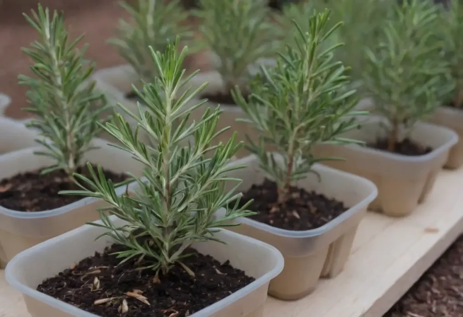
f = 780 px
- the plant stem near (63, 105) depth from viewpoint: 16.9 inches
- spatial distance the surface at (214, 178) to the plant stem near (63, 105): 4.7 inches
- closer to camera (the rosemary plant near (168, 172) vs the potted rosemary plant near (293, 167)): the rosemary plant
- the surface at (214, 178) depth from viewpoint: 13.8 inches
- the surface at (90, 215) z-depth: 16.5 inches
